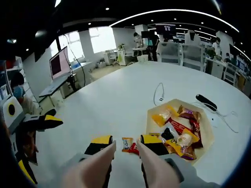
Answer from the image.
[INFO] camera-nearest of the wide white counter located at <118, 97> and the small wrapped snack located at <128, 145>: the small wrapped snack
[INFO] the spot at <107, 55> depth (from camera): 4005 mm
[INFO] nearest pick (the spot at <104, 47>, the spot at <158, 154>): the spot at <158, 154>
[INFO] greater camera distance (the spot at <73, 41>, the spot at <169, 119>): the spot at <73, 41>
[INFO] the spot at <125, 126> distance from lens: 236 mm
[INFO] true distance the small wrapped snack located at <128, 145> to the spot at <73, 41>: 4998 mm
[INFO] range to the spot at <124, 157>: 158 mm
